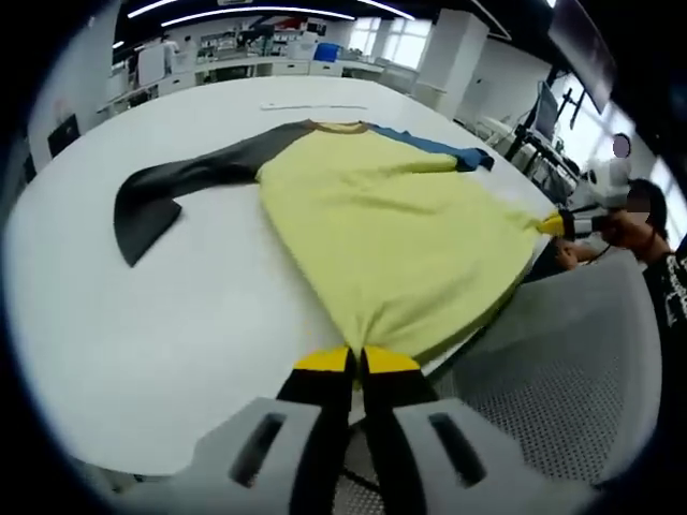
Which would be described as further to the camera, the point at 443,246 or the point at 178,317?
the point at 443,246

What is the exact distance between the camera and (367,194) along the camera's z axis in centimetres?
24.6

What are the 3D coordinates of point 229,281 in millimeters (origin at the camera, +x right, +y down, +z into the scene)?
(-103, 23, 167)

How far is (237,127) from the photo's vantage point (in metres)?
0.352

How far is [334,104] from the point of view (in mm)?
526

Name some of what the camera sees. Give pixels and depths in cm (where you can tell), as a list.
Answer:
- dark grey sleeve (172,182): 19.9 cm
- broad white table (140,322)

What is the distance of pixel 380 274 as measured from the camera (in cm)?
17.9

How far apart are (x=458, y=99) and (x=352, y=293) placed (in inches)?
193.39

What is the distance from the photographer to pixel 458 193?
0.318 meters

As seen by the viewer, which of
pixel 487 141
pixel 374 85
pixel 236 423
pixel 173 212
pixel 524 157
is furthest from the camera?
pixel 487 141

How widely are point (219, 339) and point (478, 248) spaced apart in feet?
0.876

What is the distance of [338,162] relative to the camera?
299 mm

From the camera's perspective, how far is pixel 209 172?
225 mm

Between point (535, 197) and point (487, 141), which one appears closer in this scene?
point (535, 197)

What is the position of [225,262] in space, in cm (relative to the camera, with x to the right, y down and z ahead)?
(-11.2, 0.7, 17.8)

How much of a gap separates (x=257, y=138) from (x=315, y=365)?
35.5cm

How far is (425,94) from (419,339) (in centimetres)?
427.4

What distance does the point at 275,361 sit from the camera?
139 millimetres
